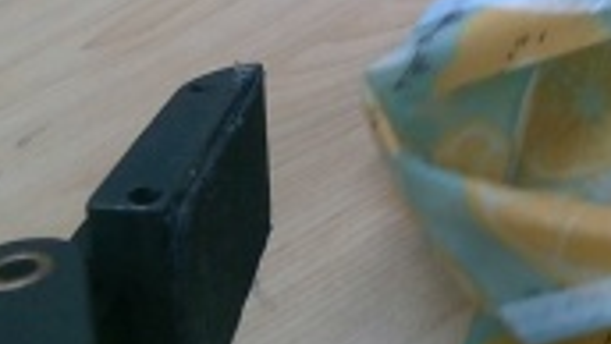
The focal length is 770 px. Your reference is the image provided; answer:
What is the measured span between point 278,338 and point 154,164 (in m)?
0.145

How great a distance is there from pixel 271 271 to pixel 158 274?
0.509 feet

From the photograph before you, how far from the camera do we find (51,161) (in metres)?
0.265

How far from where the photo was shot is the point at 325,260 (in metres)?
0.225

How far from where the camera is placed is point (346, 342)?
212 millimetres

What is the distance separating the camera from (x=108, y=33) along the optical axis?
290 millimetres

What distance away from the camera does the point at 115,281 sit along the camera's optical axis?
74mm

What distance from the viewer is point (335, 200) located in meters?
0.234

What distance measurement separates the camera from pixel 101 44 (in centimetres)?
28.8

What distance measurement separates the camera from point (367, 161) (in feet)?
0.783

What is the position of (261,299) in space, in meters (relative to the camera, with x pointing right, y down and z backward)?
(-0.011, 0.035, -0.224)

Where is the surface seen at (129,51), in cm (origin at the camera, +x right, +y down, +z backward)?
(-6.2, -4.4, -28.3)

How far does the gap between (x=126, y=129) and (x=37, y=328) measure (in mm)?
206

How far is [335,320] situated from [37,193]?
108mm

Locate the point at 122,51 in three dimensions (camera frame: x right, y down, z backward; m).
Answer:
(-0.065, -0.044, -0.284)

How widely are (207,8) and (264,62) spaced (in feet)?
0.121

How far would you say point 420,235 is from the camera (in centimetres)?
22.2
